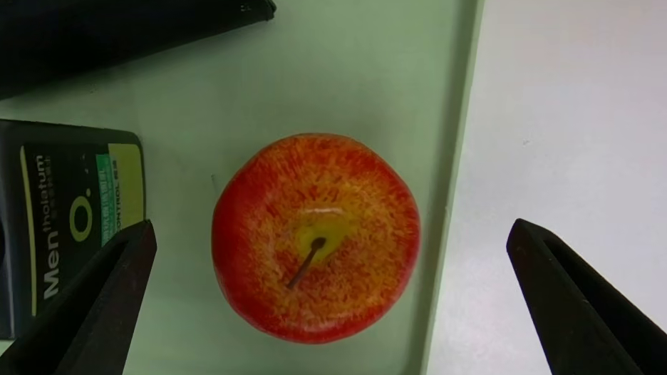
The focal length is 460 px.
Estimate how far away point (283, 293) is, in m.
0.156
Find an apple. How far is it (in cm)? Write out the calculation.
Position in the image: (316, 217)
Edge pixels: (245, 319), (382, 159)
Size in the image = sqrt((382 - 245)**2 + (319 - 159)**2) = 211 px
Actual size ~ 7.2 cm
Depth = focal length * actual size / size in the image = 460 * 7.2 / 211 = 15.7 cm
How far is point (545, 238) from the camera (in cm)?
10.6
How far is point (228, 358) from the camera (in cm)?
23.9
